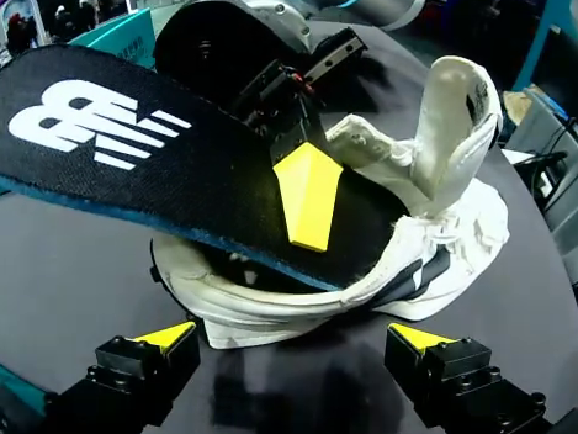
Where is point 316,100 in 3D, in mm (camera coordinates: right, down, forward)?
(14, -66, 136)

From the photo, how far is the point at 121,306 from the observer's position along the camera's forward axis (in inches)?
7.12

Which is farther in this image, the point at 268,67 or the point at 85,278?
the point at 85,278

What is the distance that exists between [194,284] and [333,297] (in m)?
0.062

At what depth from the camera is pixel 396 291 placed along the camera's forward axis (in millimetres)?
142

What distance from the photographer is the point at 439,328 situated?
17.3 cm

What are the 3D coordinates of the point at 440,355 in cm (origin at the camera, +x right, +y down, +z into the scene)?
(4.5, 4.1, 6.0)

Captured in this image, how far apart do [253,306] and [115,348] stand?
63mm

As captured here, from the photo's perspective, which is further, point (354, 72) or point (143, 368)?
point (354, 72)

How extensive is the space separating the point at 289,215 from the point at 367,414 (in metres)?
0.155

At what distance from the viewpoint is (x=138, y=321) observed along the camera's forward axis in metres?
0.175

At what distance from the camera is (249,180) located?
3.90 inches

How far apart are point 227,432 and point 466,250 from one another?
21.7 cm

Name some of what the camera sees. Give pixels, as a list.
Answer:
- shoe [443, 205]

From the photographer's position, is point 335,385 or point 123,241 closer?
point 335,385

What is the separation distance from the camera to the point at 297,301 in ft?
0.354

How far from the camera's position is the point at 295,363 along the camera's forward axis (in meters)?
0.163

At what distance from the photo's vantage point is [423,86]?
16.01 inches
